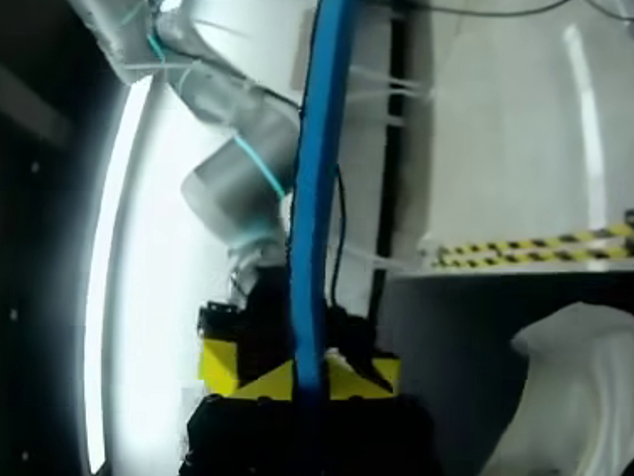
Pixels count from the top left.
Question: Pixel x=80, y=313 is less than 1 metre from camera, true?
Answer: No.

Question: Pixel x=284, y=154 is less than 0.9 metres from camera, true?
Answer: Yes.

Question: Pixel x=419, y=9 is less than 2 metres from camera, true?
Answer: No.

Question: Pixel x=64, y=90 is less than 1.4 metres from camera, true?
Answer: No.

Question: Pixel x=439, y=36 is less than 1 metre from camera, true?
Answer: No.

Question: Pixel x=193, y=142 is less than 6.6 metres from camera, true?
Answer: Yes.

